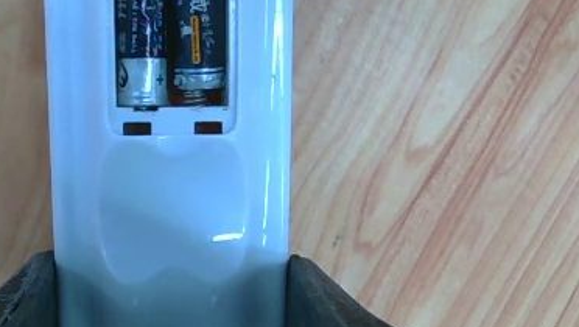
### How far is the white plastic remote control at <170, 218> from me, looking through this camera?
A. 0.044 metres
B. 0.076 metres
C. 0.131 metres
C. 0.131 metres

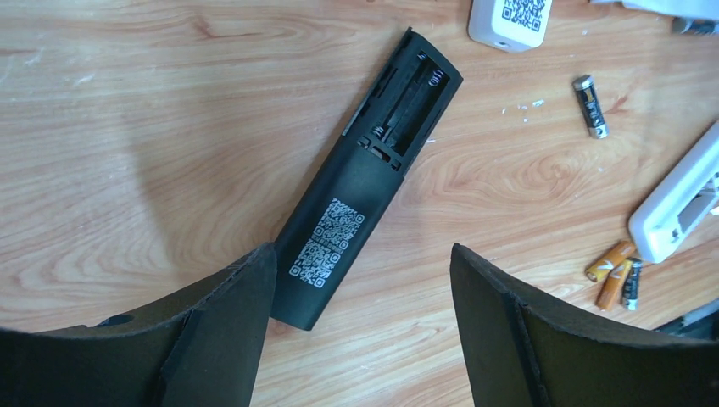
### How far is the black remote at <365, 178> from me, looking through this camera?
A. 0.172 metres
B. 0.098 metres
A. 0.172 metres

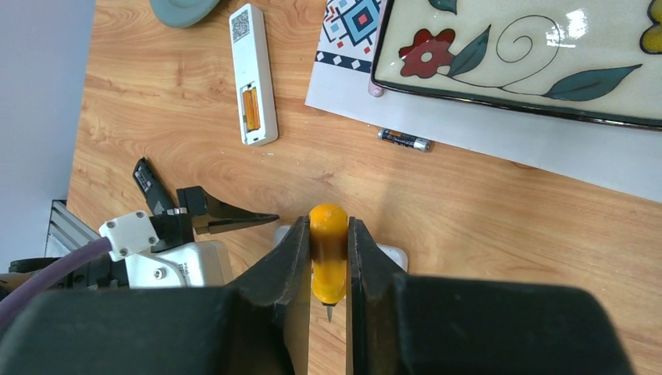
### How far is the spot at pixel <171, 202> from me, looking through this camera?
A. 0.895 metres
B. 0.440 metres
B. 0.440 metres

